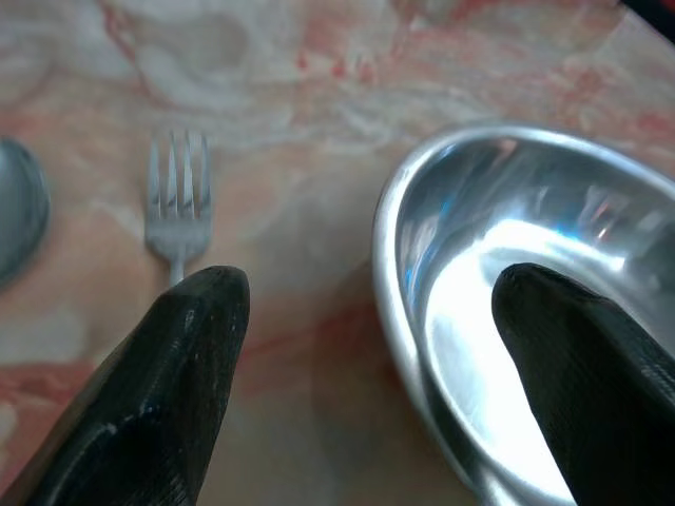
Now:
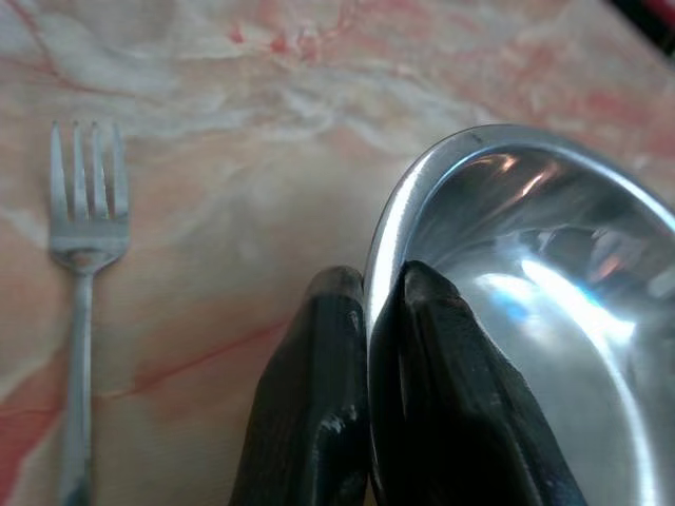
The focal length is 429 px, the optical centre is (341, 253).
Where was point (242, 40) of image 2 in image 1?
[306, 66]
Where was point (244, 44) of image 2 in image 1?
[308, 70]
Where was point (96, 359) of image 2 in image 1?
hidden
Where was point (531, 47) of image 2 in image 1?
[578, 72]
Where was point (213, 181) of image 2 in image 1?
[283, 188]
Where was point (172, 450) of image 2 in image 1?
[251, 420]
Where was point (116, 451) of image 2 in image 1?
hidden
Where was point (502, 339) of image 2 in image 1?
hidden
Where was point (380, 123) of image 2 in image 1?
hidden
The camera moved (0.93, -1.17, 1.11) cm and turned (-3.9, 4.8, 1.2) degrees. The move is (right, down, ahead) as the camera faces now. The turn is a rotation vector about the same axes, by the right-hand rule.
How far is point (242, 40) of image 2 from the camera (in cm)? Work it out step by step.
In image 1: (306, 66)
Lens distortion: small
With the camera's turn undone = (306, 66) rotated by (3.9, -4.8, -1.2) degrees = (263, 29)
Disparity in x = 263 − 242 = 21 px
Pixels from centre = 263 − 341 = -78 px
Depth = (focal length × move right − pixels from centre × move ahead) / disparity = (429 × 0.93 − (-78) × 1.11) / 21 = (398.97 − (-86.58)) / 21 = 485.55 / 21 = 23.1 cm
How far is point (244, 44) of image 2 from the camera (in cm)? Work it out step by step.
In image 1: (308, 70)
Lens distortion: small
With the camera's turn undone = (308, 70) rotated by (3.9, -4.8, -1.2) degrees = (266, 33)
Disparity in x = 266 − 244 = 22 px
Pixels from centre = 266 − 341 = -75 px
Depth = (focal length × move right − pixels from centre × move ahead) / disparity = (429 × 0.93 − (-75) × 1.11) / 22 = (398.97 − (-83.25)) / 22 = 482.22 / 22 = 21.9 cm
